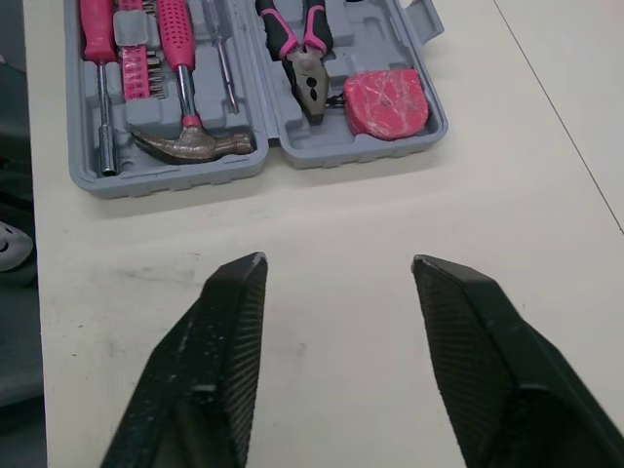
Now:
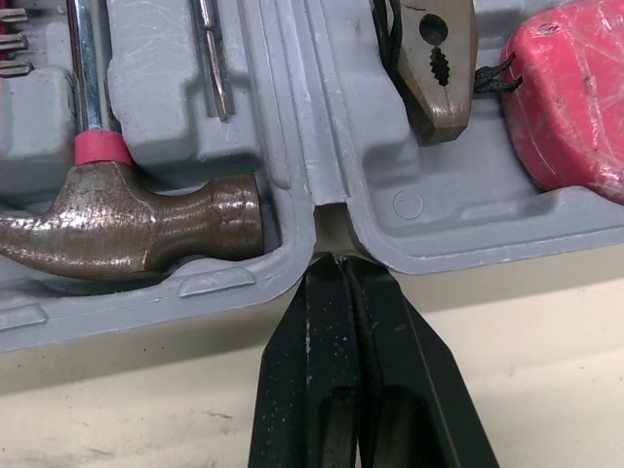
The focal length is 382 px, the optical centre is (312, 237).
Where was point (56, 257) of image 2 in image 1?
[181, 152]
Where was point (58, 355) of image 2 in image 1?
[170, 201]
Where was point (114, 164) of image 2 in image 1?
[198, 126]
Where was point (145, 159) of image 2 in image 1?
[207, 126]
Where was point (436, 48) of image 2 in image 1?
[312, 88]
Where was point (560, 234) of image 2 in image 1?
[355, 147]
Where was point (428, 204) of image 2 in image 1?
[314, 145]
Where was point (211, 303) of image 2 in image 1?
[234, 164]
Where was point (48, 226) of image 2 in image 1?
[178, 143]
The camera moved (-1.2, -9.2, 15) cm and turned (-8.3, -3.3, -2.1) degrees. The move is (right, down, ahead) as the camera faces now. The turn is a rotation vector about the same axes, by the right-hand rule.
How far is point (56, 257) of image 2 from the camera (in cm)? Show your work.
Same point in image 1: (181, 152)
Lens distortion: small
With the camera's turn undone = (181, 152) rotated by (8.3, 3.3, 2.1) degrees = (204, 89)
Disparity in y = 89 - 257 = -168 px
Pixels from centre = 89 - 237 = -148 px
Depth = (focal length * move down - pixels from centre * move ahead) / disparity = (382 * (-9.2) - (-148) * 15) / (-168) = (-3514.4 - (-2220)) / (-168) = -1294.4 / (-168) = 7.7 cm
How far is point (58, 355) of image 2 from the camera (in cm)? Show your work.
Same point in image 1: (170, 201)
Lens distortion: small
With the camera's turn undone = (170, 201) rotated by (8.3, 3.3, 2.1) degrees = (194, 140)
Disparity in y = 140 - 355 = -215 px
Pixels from centre = 140 - 237 = -97 px
Depth = (focal length * move down - pixels from centre * move ahead) / disparity = (382 * (-9.2) - (-97) * 15) / (-215) = (-3514.4 - (-1455)) / (-215) = -2059.4 / (-215) = 9.6 cm
